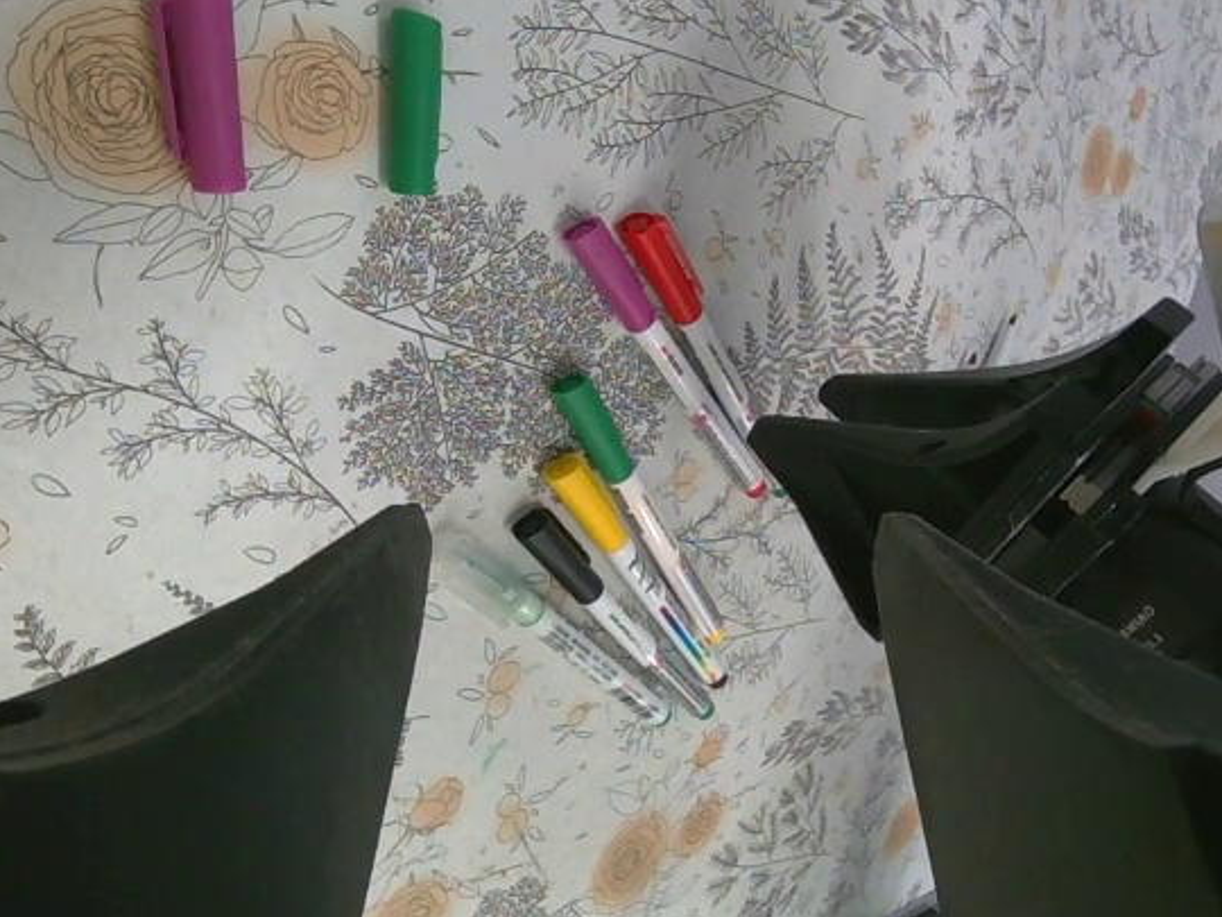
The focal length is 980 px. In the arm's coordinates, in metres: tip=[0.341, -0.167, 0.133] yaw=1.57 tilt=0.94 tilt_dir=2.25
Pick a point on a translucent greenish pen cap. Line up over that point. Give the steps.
Translucent greenish pen cap: pixel (487, 585)
Spot straight below the gripper: (275, 361)
Error right in the picture ~ 0.051 m
Error up in the picture ~ -0.079 m
Picture right, in the arm's axes = (cos(yaw), sin(yaw)) = (cos(1.57), sin(1.57)) = (0.001, 1.000)
Picture up, in the arm's axes = (-sin(yaw), cos(yaw)) = (-1.000, 0.001)
Move = error right * picture right + error up * picture up = 0.051 * (0.001, 1.000) + (-0.079) * (-1.000, 0.001) = (0.079, 0.051) m
Goal = tip + move = (0.341, -0.167) + (0.079, 0.051) = (0.420, -0.116) m
Length of the move = sqrt(0.079**2 + 0.051**2) = 0.094 m
Already lined up (within 0.02 m)? 0.094 >= 0.02, so no
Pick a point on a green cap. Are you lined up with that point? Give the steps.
Green cap: pixel (575, 395)
Spot straight below the gripper: (275, 361)
Error right in the picture ~ 0.083 m
Error up in the picture ~ -0.027 m
Picture right, in the arm's axes = (cos(yaw), sin(yaw)) = (cos(1.57), sin(1.57)) = (0.001, 1.000)
Picture up, in the arm's axes = (-sin(yaw), cos(yaw)) = (-1.000, 0.001)
Move = error right * picture right + error up * picture up = 0.083 * (0.001, 1.000) + (-0.027) * (-1.000, 0.001) = (0.027, 0.083) m
Goal = tip + move = (0.341, -0.167) + (0.027, 0.083) = (0.368, -0.084) m
Length of the move = sqrt(0.027**2 + 0.083**2) = 0.087 m
Lined up (within 0.02 m)? 0.087 >= 0.02, so no
